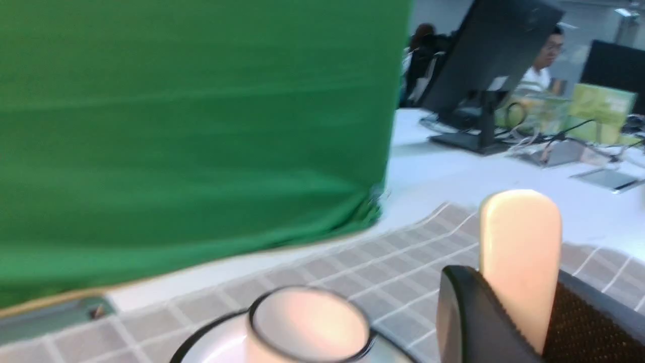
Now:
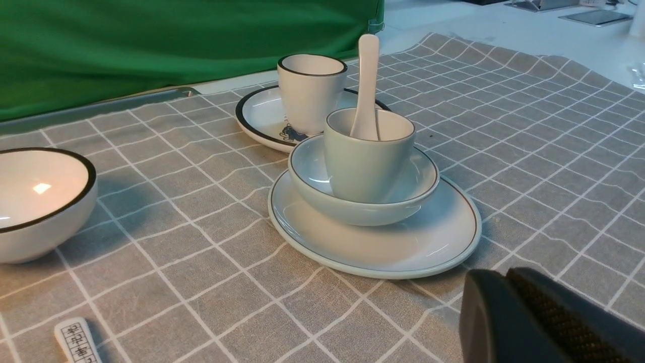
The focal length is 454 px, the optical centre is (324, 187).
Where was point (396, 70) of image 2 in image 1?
[414, 261]
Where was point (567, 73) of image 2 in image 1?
[633, 276]
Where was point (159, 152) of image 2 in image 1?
out of view
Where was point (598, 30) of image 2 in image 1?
[620, 198]
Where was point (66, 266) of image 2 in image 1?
out of view
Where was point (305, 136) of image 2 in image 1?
out of view
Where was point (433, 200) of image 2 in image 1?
out of view
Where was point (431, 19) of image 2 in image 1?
[435, 174]
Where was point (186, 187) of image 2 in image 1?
out of view
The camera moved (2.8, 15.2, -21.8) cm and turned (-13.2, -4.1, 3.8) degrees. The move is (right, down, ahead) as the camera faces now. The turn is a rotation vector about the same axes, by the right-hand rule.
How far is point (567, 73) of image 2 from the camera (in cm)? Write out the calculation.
Match in image 1: (633, 276)
Lens distortion: small
With the camera's turn undone = (633, 276) rotated by (13.2, 4.1, -3.8) degrees = (680, 150)
Disparity in x = 680 - 567 = 113 px
Pixels from centre = 680 - 324 = 356 px
Depth = (focal length * move right - pixels from centre * move ahead) / disparity = (454 * 2.8 - 356 * (-21.8)) / 113 = (1271.2 - (-7760.8)) / 113 = 9032 / 113 = 79.9 cm
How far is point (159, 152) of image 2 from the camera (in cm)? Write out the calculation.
Match in image 1: out of view, so can't triangulate
Depth ~ 47.9 cm
